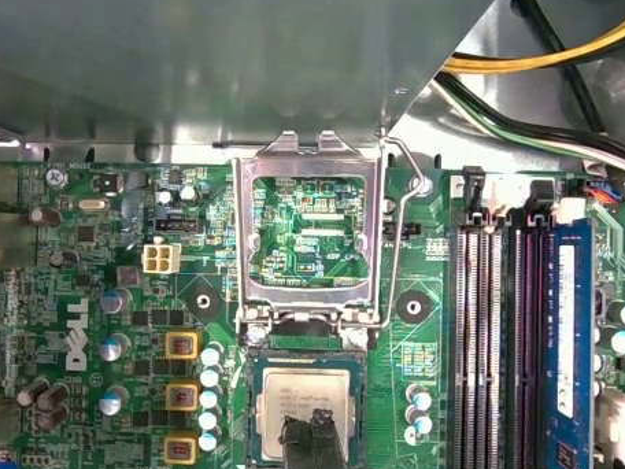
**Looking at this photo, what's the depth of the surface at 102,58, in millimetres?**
107 millimetres

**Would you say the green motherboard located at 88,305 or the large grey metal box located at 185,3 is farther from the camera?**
the green motherboard

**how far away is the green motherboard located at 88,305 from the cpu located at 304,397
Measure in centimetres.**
8.5 centimetres

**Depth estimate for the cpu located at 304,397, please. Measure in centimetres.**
18.7 centimetres

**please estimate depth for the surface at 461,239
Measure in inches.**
7.6 inches

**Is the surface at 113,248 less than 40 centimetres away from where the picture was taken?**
yes

